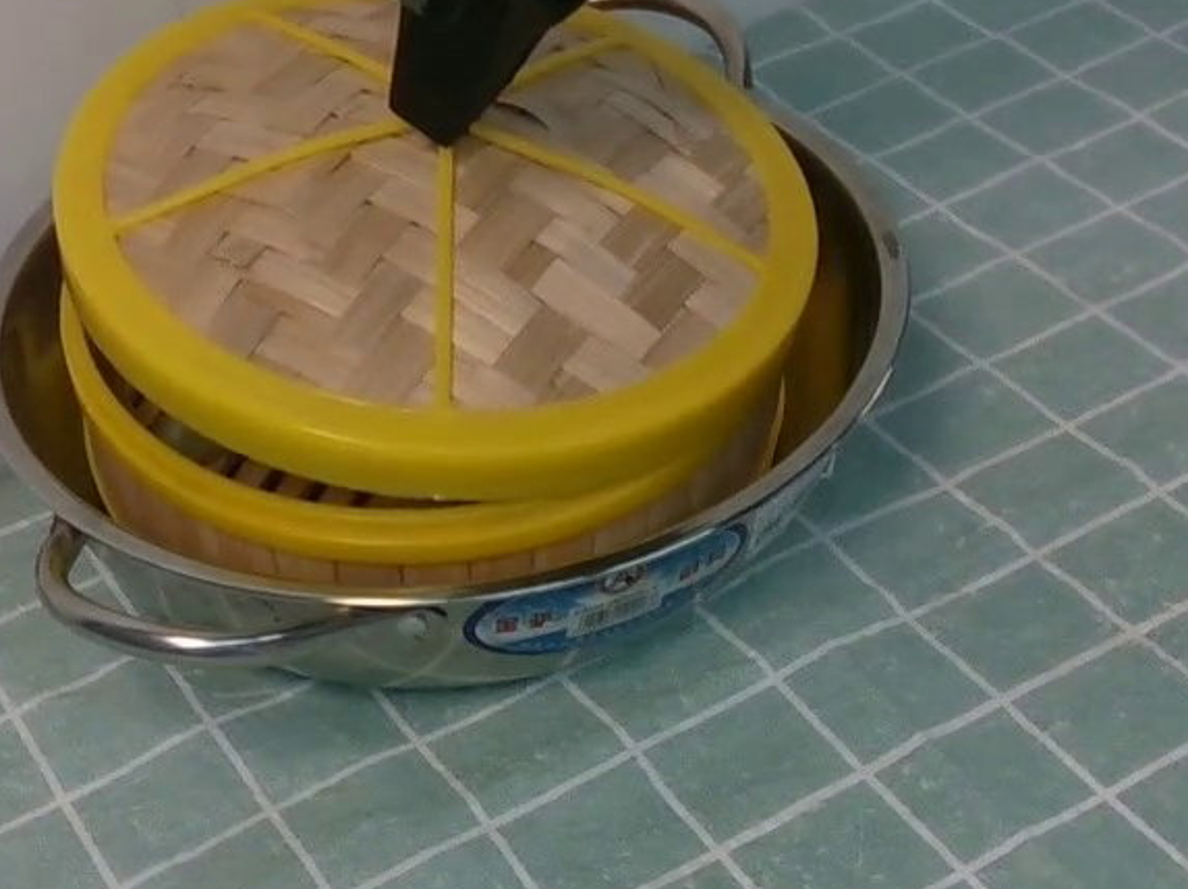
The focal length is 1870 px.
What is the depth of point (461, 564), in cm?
48.9
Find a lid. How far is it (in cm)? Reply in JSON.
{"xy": [477, 320], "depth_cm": 49.2}
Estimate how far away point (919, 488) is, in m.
0.59
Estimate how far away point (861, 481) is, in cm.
59.3
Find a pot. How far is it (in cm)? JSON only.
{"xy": [488, 631], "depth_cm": 49.4}
